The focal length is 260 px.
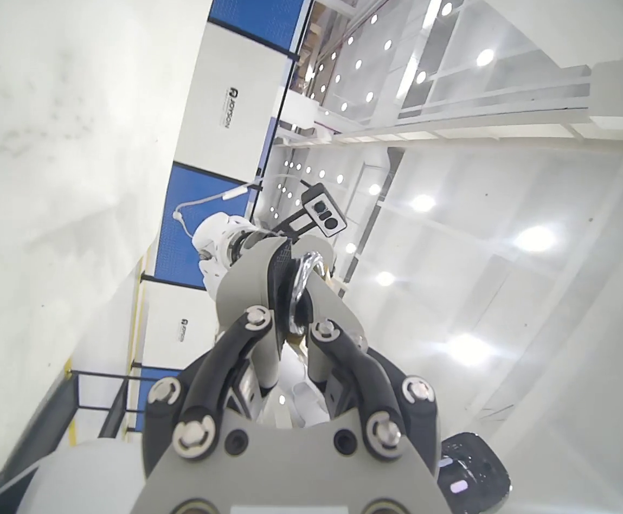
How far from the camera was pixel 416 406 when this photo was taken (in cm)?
7.0

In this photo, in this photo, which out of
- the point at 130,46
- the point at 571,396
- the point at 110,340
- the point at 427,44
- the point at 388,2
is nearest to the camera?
the point at 130,46

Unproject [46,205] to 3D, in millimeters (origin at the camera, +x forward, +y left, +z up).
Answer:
(180, 204, 40)

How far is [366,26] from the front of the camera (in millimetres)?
5627

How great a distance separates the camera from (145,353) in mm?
3500

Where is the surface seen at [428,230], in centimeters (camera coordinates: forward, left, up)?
(438.0, -193.3, 43.3)

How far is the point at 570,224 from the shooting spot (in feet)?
10.40

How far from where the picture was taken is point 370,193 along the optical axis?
549.6cm

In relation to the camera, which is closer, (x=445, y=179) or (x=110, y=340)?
(x=110, y=340)

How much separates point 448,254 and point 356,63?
4.82 m

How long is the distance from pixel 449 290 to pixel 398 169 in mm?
2404

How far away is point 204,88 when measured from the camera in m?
2.32

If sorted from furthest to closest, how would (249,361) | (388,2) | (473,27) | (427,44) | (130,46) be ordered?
(388,2) > (427,44) > (473,27) > (130,46) > (249,361)

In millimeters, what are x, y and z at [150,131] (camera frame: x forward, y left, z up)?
(379, 246, 192)

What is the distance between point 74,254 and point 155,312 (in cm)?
364.2

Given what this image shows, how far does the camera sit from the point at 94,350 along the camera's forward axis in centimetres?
213.9

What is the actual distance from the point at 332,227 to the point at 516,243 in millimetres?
4237

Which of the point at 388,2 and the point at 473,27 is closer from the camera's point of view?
the point at 473,27

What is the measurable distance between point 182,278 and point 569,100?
506.7 centimetres

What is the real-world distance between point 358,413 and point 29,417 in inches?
14.05

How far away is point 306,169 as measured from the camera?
6.99 meters

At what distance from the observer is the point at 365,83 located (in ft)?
18.66

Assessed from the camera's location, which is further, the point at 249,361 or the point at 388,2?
the point at 388,2
